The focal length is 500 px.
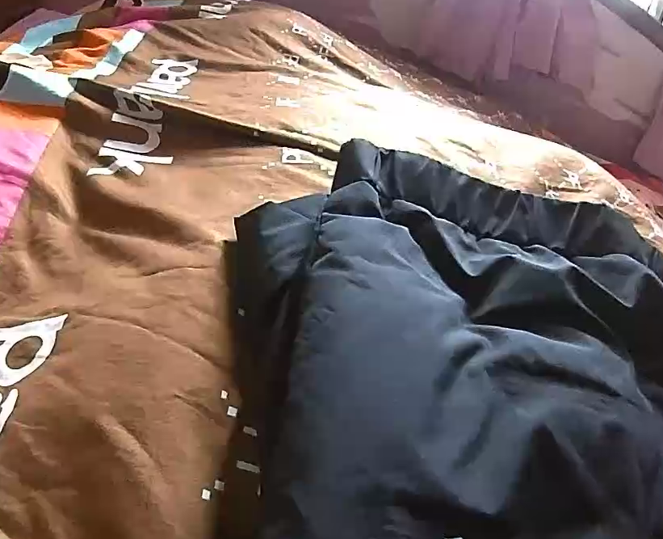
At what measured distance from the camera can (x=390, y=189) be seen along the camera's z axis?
264mm

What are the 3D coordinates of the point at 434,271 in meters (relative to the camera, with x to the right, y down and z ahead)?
(0.047, 0.000, 0.226)

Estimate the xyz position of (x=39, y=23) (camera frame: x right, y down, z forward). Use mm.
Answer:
(-623, -642, 939)

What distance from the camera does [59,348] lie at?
0.755ft

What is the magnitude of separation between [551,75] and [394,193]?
1182mm

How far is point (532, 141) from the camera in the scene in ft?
2.390

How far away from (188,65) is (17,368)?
0.559m

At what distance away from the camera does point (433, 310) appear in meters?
0.194

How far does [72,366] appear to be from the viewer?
0.704 ft

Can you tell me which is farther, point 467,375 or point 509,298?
point 509,298

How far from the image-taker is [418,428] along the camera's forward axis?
151 mm

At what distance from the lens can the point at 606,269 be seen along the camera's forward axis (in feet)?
0.806

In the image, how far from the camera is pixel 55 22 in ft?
2.359

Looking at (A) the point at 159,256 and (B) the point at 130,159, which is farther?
(B) the point at 130,159

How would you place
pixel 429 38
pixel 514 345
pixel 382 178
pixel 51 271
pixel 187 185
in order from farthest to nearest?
1. pixel 429 38
2. pixel 187 185
3. pixel 51 271
4. pixel 382 178
5. pixel 514 345

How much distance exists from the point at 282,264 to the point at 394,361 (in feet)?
0.311

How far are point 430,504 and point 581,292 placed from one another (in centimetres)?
14.7

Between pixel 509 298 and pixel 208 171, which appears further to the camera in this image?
pixel 208 171

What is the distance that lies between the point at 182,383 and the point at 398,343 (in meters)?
0.102

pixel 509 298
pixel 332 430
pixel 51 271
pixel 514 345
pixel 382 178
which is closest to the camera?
pixel 332 430

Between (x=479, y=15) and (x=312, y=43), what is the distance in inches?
20.25

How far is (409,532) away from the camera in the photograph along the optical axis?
12.6 cm

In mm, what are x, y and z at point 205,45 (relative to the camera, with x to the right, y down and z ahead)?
(-179, -375, 739)
